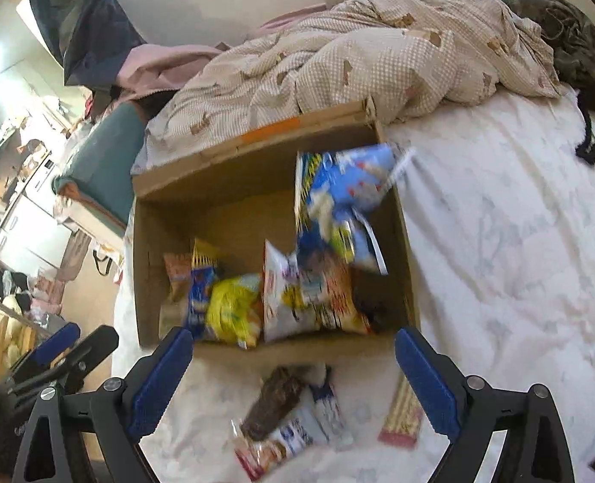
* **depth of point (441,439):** 6 in
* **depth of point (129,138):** 26 in
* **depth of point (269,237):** 13 in
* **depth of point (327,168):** 7 in
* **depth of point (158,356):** 3 in
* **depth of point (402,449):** 7 in
